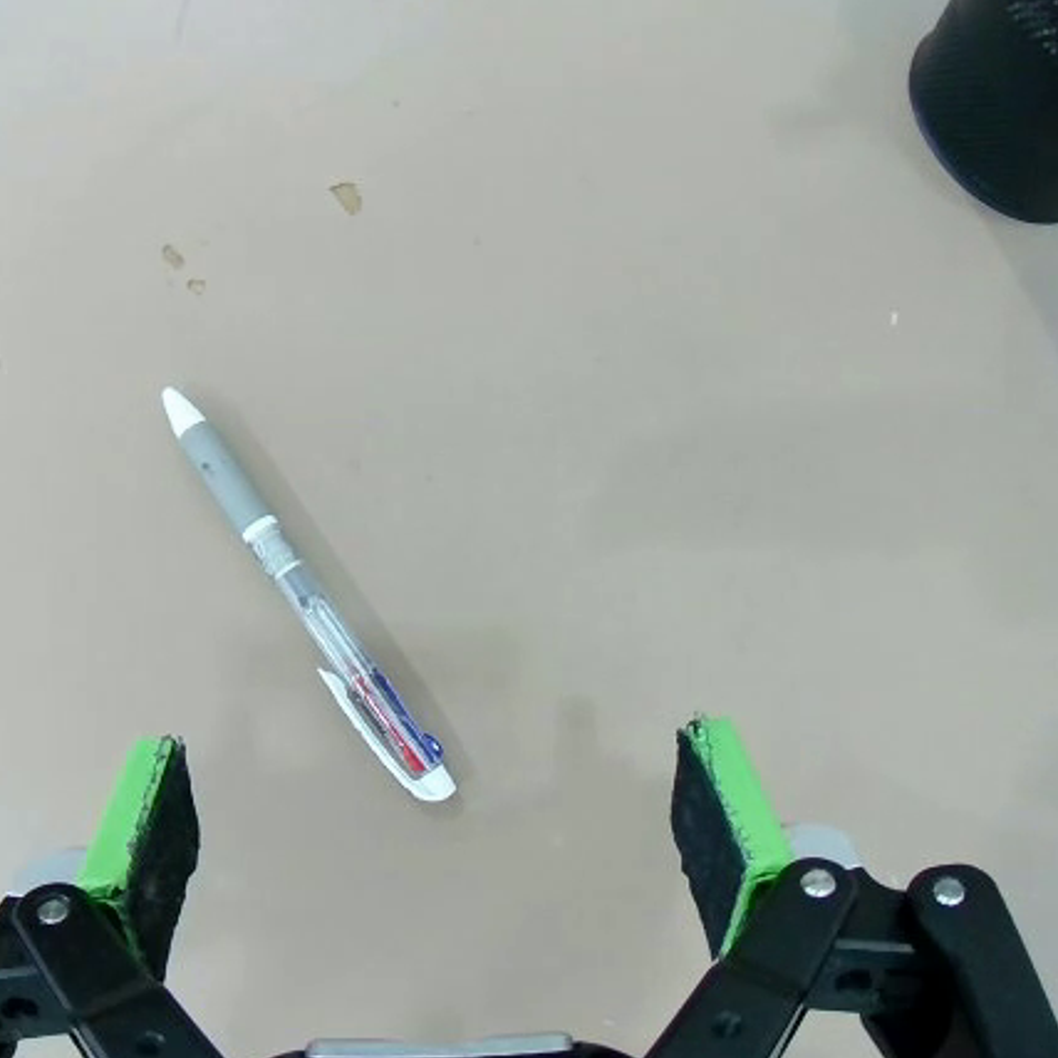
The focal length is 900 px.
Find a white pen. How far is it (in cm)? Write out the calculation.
Location: (306, 605)
Opposite edges: (164, 408), (443, 800)
Apparent size = sqrt((443 - 164)^2 + (800 - 408)^2) = 481 px
Physical size ≈ 13.6 cm
Depth = focal length * physical size / apparent size = 900 * 13.6 / 481 = 25.4 cm
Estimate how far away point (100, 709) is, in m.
0.26
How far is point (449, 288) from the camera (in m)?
0.26
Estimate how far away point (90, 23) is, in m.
0.28
